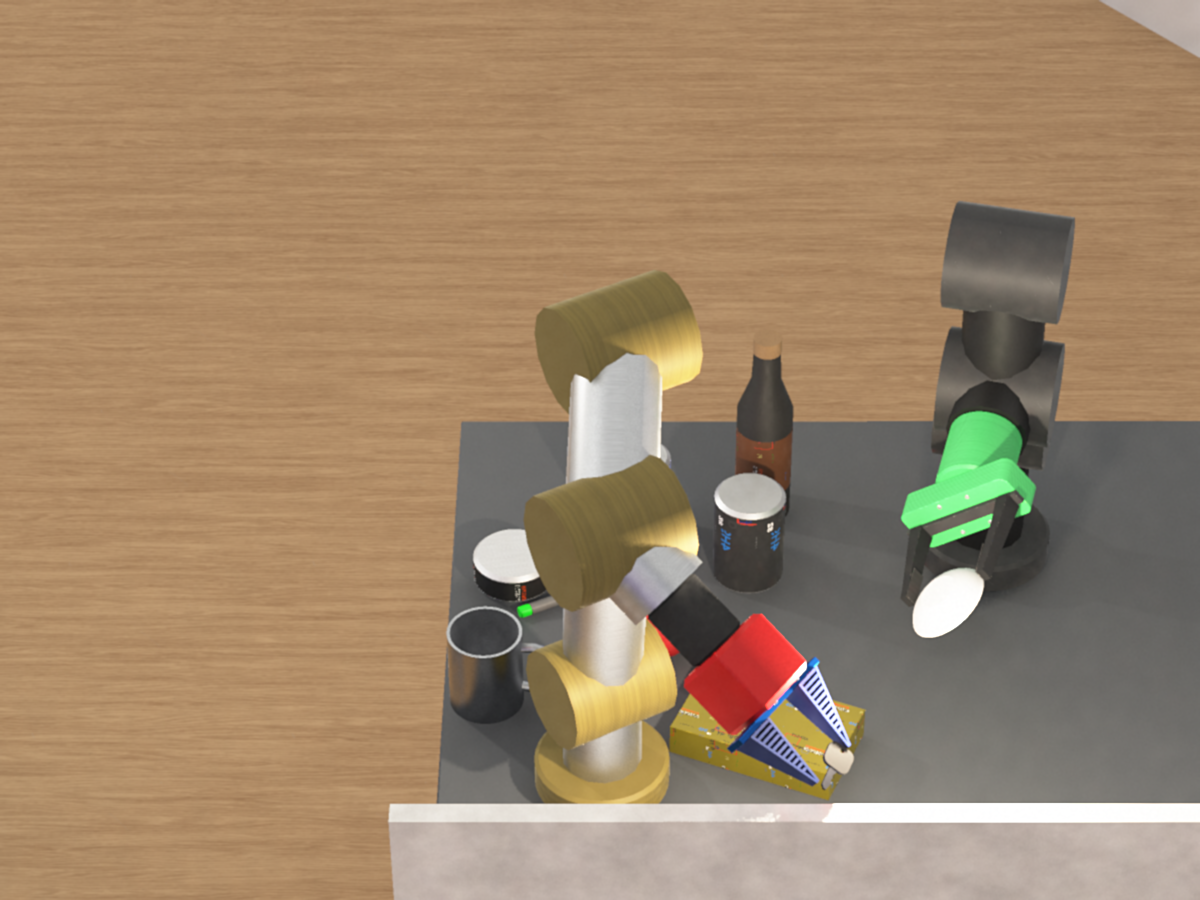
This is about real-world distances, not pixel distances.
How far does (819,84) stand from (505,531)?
2.59 metres

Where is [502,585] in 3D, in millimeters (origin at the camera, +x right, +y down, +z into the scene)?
(-102, 142, 3186)

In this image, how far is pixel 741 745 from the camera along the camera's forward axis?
2471 millimetres

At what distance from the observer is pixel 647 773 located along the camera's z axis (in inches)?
116.49

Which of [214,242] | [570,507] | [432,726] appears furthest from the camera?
[214,242]

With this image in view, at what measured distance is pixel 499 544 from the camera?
10.574 feet

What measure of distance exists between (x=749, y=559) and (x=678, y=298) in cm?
63.3

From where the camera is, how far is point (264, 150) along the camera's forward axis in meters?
5.50

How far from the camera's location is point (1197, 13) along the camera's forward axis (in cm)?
568.6

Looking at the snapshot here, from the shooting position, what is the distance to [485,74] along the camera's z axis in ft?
18.69

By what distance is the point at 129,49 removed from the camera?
5.77 m

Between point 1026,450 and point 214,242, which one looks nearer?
point 1026,450

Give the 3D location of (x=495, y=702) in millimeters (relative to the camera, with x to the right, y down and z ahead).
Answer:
(-104, 252, 3046)

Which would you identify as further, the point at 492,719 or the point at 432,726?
the point at 432,726

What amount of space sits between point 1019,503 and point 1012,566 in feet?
0.93

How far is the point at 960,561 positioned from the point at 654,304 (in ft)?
2.40

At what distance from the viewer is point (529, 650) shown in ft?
9.96
